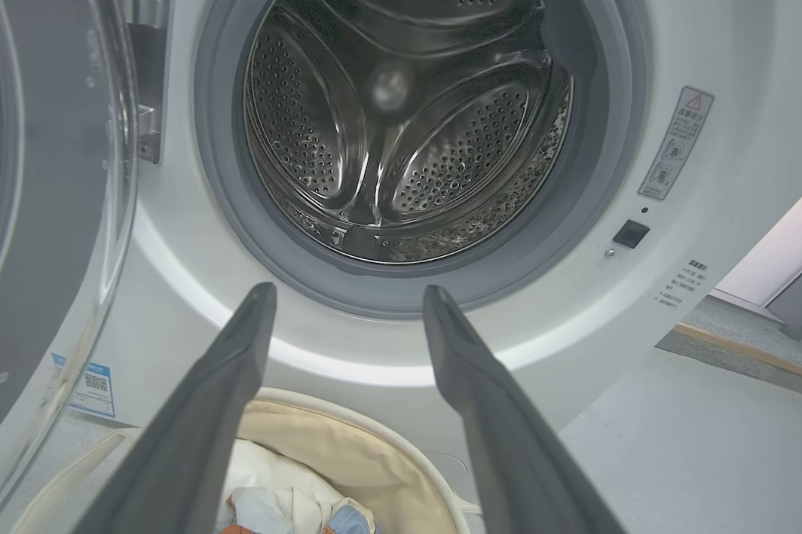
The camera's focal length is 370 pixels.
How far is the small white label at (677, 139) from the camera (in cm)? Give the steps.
Actual size ≈ 7.9 cm
Opposite edges: (653, 198), (699, 91)
Size in pixels = √((699 − 653)² + (198 − 91)²) = 116 px
Distance = focal length × actual size ÷ size in pixels = 370 × 7.9 ÷ 116 = 25.2 cm
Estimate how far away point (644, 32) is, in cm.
22.7
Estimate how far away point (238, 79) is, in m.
0.257
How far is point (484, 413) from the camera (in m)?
0.072
